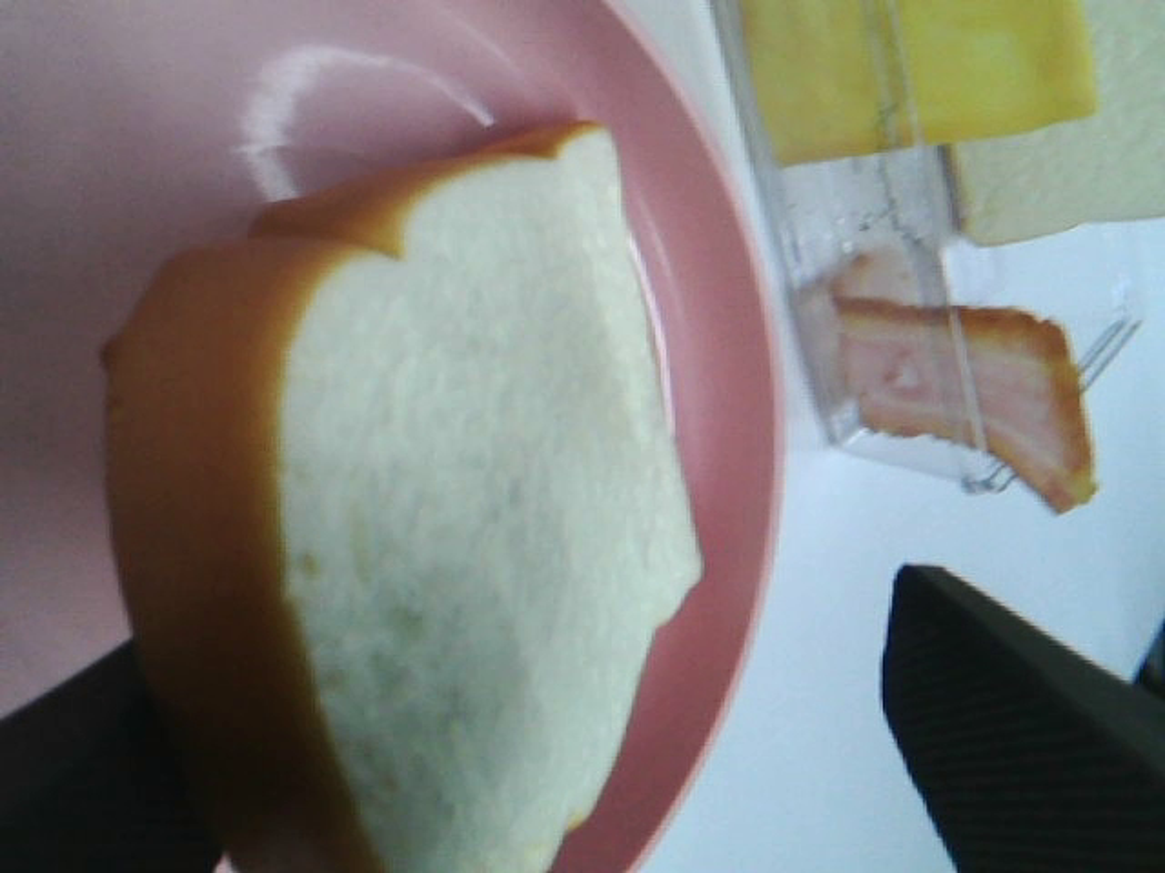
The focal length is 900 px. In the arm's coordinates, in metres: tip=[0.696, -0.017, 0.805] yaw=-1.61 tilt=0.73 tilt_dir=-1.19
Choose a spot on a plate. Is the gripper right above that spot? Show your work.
Plate: at (155, 119)
Spot straight below the gripper: (338, 531)
Error right in the picture ≈ -0.032 m
Error up in the picture ≈ 0.074 m
Picture right, in the arm's axes = (cos(yaw), sin(yaw)) = (cos(-1.61), sin(-1.61)) = (-0.039, -0.999)
Picture up, in the arm's axes = (-sin(yaw), cos(yaw)) = (0.999, -0.039)
Move = error right · picture right + error up · picture up = -0.032 · (-0.039, -0.999) + 0.074 · (0.999, -0.039) = (0.075, 0.029) m
Goal = tip + move = (0.696, -0.017) + (0.075, 0.029) = (0.771, 0.012) m
Length of the move = √(0.075² + 0.029²) = 0.080 m
Lined up (within 0.02 m)? 0.080 ≥ 0.02, so no
